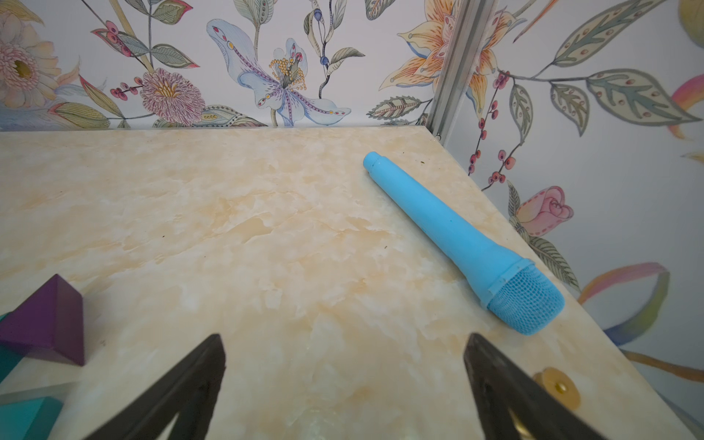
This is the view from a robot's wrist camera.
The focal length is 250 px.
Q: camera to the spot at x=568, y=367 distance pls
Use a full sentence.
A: From the lens, the spot at x=568, y=367 is about 18.2 centimetres away.
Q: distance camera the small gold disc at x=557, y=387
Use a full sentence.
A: The camera sees the small gold disc at x=557, y=387 at a depth of 16.4 centimetres.
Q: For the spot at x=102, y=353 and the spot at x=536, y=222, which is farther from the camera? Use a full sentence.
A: Checking the spot at x=102, y=353 against the spot at x=536, y=222, the farther from the camera turns out to be the spot at x=536, y=222.
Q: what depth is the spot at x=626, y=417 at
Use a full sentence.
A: The z-distance from the camera to the spot at x=626, y=417 is 16.2 centimetres.
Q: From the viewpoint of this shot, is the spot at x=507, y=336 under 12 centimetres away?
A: No
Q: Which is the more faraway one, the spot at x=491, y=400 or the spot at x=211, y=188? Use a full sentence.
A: Given the spot at x=491, y=400 and the spot at x=211, y=188, the farther one from the lens is the spot at x=211, y=188.
